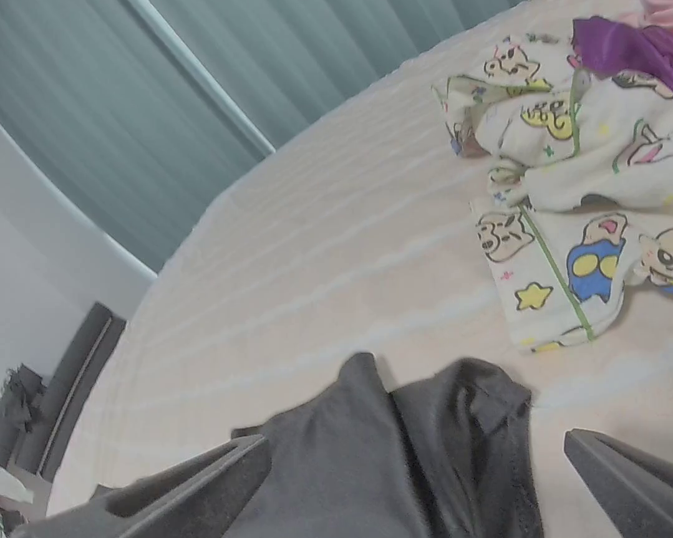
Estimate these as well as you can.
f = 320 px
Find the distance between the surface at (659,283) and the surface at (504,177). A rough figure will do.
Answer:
0.15 metres
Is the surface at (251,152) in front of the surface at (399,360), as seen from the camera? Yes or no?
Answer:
no
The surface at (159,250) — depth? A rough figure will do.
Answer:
2.29 metres
